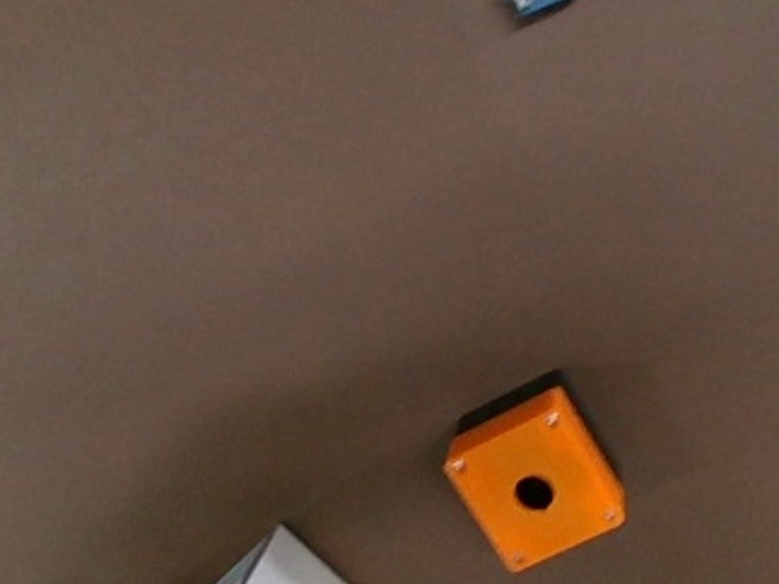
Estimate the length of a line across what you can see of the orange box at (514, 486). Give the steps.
Real span: about 7.9 cm
Edge pixels: (470, 511), (595, 442)
Span in the image = sqrt((595 - 470)^2 + (511 - 442)^2) = 143 px
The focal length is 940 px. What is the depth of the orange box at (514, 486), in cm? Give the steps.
Distance = focal length * real span / span in the image = 940 * 7.9 / 143 = 51.9 cm
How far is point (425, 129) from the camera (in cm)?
51.8
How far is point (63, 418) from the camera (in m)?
0.604
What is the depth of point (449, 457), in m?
0.516
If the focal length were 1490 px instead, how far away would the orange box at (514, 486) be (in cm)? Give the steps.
Distance = focal length * real span / span in the image = 1490 * 7.9 / 143 = 82.3 cm
